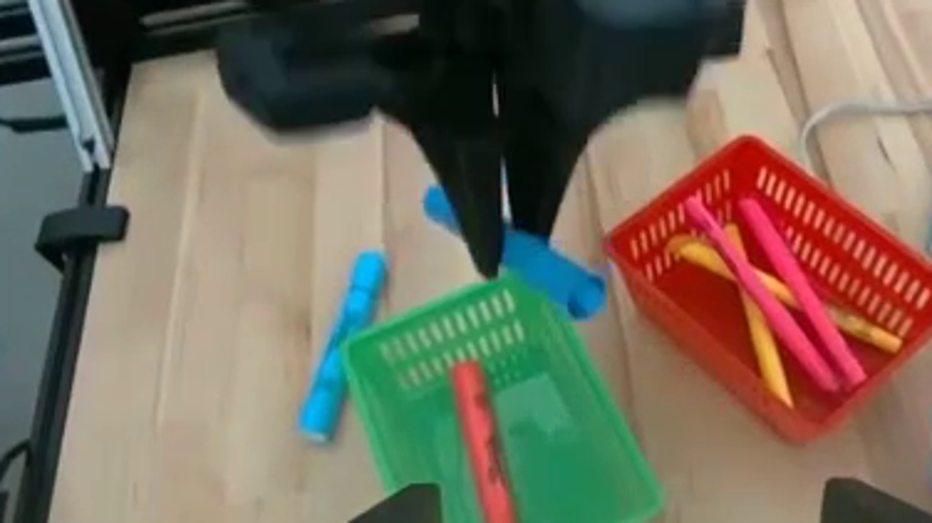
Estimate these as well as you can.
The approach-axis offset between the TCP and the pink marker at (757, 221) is 14 inches.
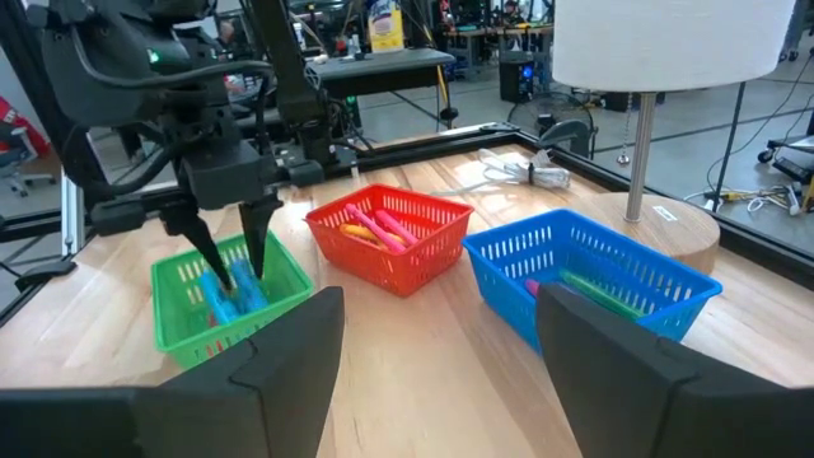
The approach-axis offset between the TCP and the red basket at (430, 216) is 13 inches.
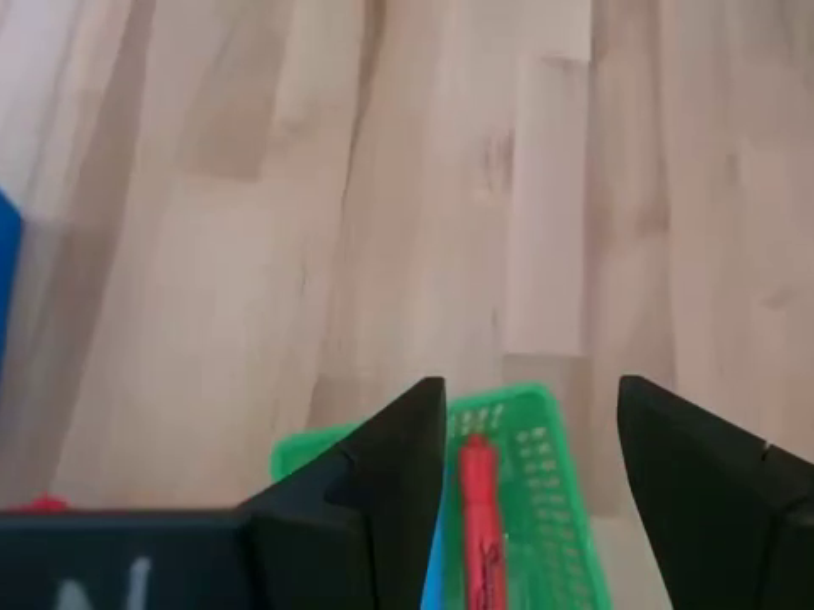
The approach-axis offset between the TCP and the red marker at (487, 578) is 3 inches.
